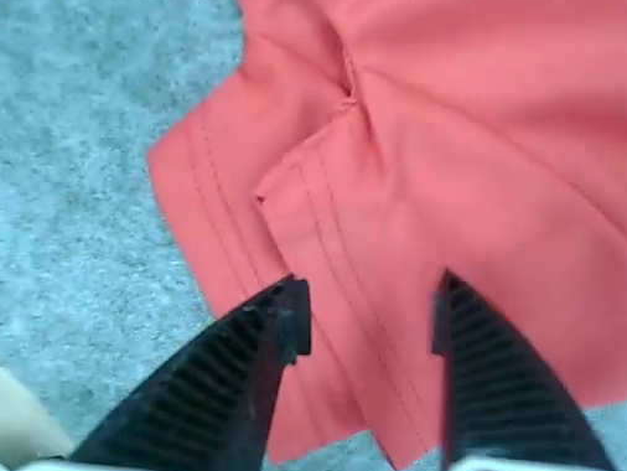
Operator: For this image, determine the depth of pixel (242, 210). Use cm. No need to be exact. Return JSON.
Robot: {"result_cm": 15}
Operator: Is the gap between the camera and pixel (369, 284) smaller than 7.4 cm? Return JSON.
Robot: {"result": false}
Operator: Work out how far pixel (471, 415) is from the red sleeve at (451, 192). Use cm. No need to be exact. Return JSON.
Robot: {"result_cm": 8}
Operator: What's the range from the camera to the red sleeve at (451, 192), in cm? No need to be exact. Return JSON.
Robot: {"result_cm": 15}
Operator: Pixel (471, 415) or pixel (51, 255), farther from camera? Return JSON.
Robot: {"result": "pixel (51, 255)"}
